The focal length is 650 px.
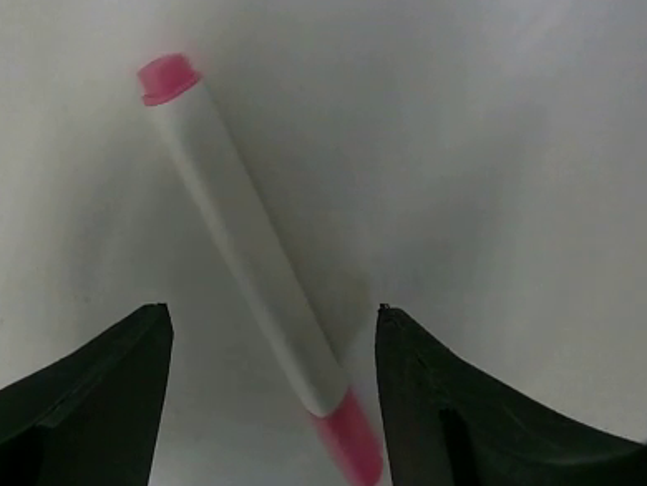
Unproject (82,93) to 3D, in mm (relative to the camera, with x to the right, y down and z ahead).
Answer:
(-50, -31, 133)

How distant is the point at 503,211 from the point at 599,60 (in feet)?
0.123

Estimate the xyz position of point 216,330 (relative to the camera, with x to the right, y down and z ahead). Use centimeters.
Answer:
(-2.7, 2.2, 16.2)

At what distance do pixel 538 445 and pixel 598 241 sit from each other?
98 mm

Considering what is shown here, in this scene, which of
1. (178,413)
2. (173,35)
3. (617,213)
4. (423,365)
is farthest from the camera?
(178,413)

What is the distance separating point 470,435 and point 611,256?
100mm

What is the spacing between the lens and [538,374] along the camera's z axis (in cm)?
17.3

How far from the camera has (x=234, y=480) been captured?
0.608 ft

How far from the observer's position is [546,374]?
173mm

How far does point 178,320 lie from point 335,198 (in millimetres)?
50

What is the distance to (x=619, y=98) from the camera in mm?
140

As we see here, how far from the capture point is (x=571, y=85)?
138mm

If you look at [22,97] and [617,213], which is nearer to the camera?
[22,97]

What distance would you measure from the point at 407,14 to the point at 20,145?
3.39 inches

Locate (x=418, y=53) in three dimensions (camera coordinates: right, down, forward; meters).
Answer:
(0.019, -0.039, 0.134)

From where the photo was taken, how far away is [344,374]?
17.0 centimetres

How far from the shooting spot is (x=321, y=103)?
0.450ft

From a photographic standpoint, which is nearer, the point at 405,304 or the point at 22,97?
the point at 22,97

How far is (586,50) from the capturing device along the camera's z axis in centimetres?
13.5

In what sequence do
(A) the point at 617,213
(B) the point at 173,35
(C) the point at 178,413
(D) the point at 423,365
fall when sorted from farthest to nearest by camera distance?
(C) the point at 178,413 > (A) the point at 617,213 > (B) the point at 173,35 > (D) the point at 423,365

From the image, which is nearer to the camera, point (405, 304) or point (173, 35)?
point (173, 35)

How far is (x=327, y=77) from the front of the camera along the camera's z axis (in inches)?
5.30

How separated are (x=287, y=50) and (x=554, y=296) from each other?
8.8 centimetres
